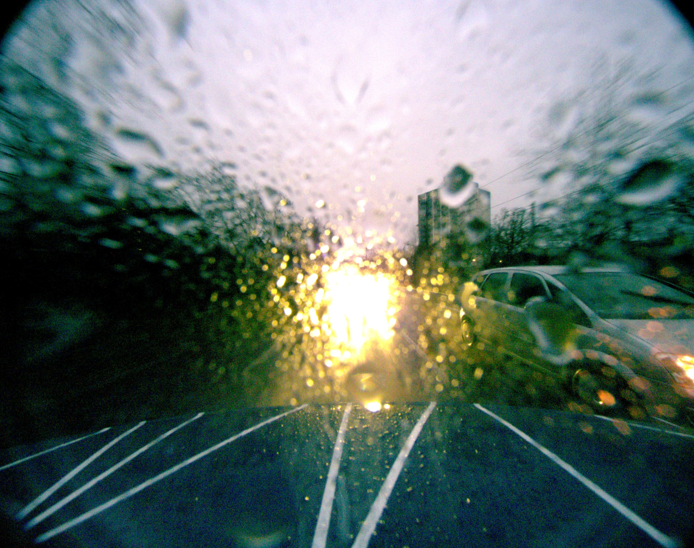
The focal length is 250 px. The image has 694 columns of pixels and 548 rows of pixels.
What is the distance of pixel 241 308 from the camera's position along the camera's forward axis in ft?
35.7

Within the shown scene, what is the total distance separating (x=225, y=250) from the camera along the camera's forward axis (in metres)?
17.1

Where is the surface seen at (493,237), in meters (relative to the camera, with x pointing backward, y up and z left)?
(-46.20, 6.88, -27.45)

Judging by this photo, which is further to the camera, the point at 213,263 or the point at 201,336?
the point at 213,263

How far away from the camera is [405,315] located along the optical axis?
9.76 metres

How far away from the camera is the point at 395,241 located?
37510 mm

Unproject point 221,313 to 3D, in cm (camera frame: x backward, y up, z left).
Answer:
(-941, -149, 474)

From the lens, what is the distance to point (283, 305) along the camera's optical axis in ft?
42.0

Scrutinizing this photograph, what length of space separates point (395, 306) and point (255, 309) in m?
6.75

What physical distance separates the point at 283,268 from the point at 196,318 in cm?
1902

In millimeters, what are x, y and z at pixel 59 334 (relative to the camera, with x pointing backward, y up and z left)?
(-3497, -849, 4006)

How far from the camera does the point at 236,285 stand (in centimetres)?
1507

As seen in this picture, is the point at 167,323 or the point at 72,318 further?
the point at 167,323

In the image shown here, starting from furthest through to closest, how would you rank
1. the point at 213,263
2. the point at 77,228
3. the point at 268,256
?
the point at 268,256 > the point at 213,263 > the point at 77,228

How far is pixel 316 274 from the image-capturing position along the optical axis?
46.1 meters

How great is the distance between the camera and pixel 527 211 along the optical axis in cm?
4089

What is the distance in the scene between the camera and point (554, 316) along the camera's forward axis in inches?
129

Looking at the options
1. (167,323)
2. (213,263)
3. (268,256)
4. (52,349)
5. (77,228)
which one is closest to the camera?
(52,349)

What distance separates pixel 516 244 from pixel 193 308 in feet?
160

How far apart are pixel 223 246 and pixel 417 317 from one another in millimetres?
14039

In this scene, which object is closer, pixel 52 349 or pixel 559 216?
pixel 52 349

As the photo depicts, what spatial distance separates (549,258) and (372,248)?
32.3 m

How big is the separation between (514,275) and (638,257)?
1407cm
